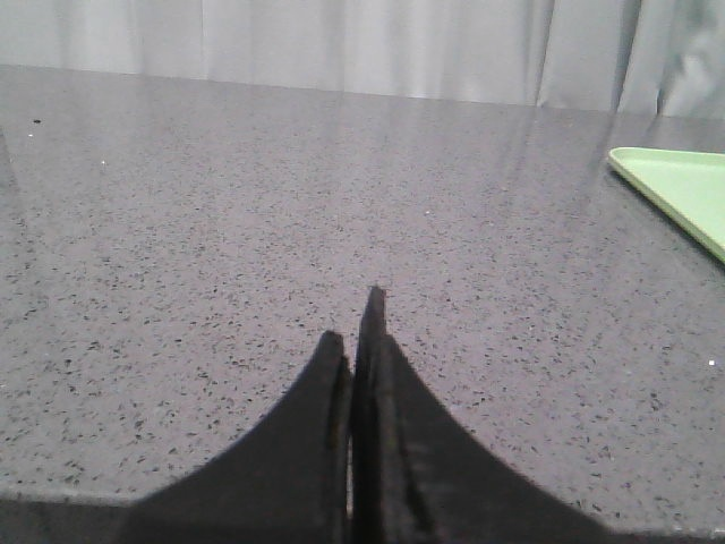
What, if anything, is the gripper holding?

Nothing

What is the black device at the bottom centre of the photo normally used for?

It is used for grasping and picking up objects.

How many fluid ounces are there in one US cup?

8 fluid ounces

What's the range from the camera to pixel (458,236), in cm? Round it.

36

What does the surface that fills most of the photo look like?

It is a flat grey surface covered in dark and light speckles.

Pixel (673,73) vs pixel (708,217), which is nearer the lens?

pixel (708,217)

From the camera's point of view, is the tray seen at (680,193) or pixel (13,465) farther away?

tray seen at (680,193)

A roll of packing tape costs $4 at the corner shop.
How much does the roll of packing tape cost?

$4

